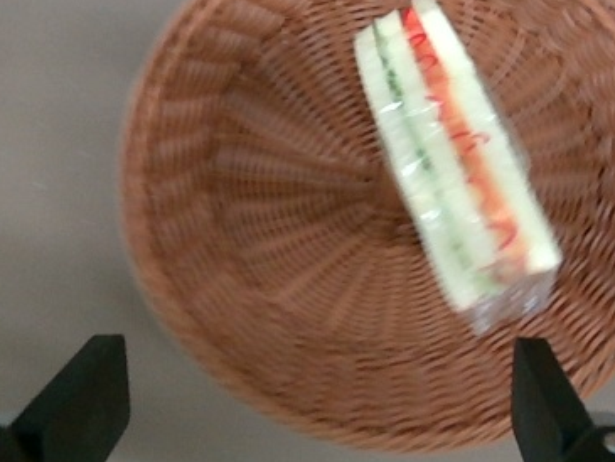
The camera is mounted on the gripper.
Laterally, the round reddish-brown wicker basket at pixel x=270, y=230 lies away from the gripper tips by 4.7cm left.
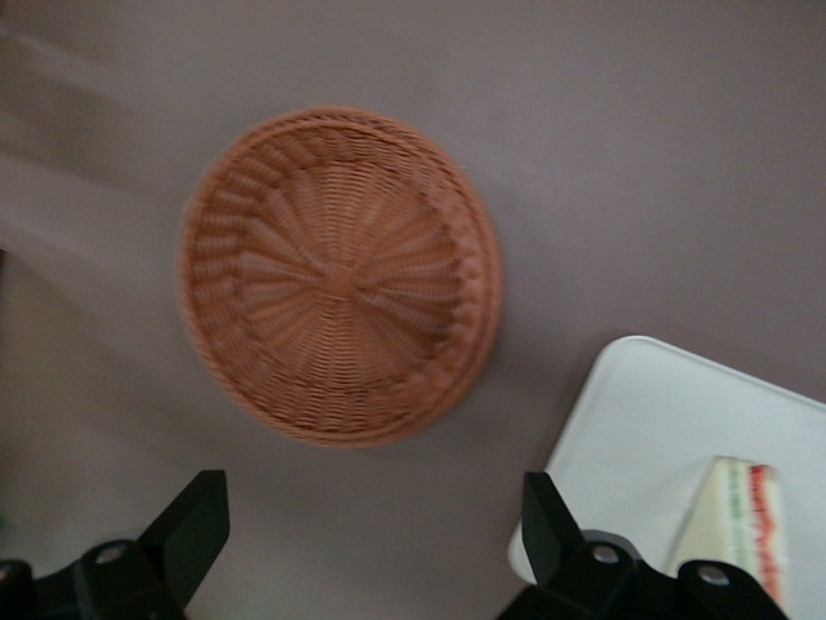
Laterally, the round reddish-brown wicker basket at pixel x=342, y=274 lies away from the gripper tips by 5.5cm left.
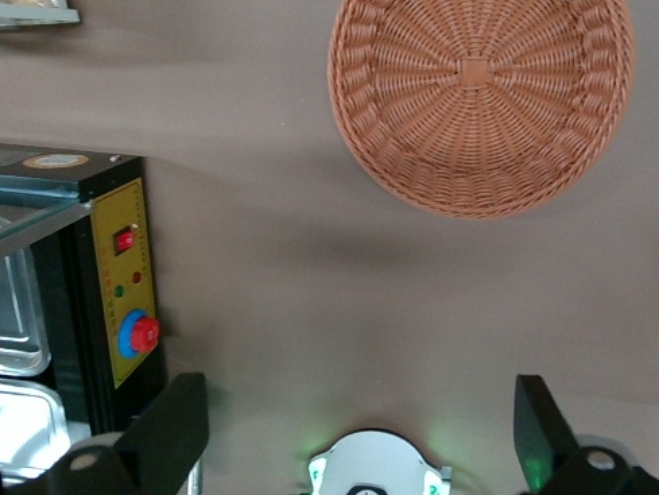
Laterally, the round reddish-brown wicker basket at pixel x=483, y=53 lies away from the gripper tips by 9.6cm right.
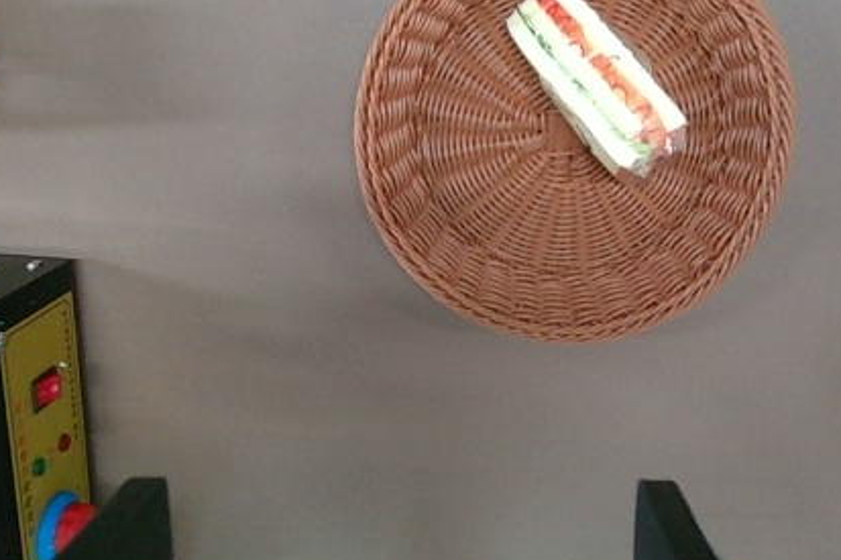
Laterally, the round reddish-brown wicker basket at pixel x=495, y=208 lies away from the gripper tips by 3.5cm right.
